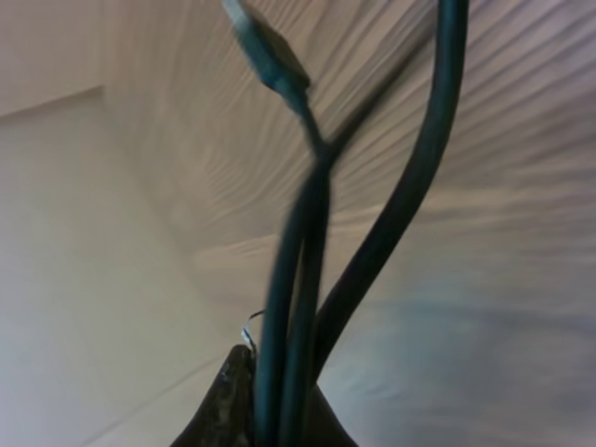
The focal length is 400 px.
Give me the depth of the spot at (45, 157). Reply in plain English.
Answer: I'd say 77.4 centimeters.
Please identify which of the spot at (15, 335) and the spot at (184, 99) is nearest the camera. Reply in plain English.
Answer: The spot at (184, 99).
Depth reading at the spot at (181, 348)? Reply in plain English.
Answer: That's 83.5 centimeters.
Please compute the straight-line distance between the spot at (15, 335) and the spot at (507, 186). Reply in plain English.
Answer: It's about 84.3 centimeters.
Which one is closer to the lens, the spot at (78, 236) or the spot at (507, 186), in this image? Reply in plain English.
Answer: Closer: the spot at (507, 186)
What's the depth to the spot at (491, 304)? Reply in plain English.
Answer: Looks like 22.3 centimeters.
